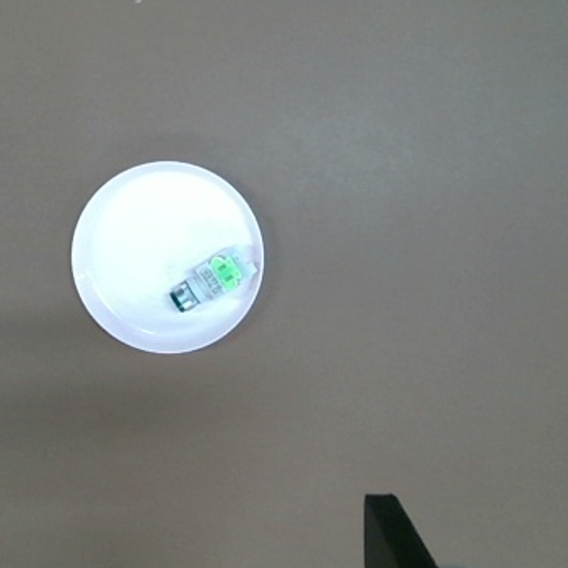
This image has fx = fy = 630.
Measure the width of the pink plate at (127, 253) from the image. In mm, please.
184 mm
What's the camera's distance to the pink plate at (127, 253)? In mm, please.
614 mm
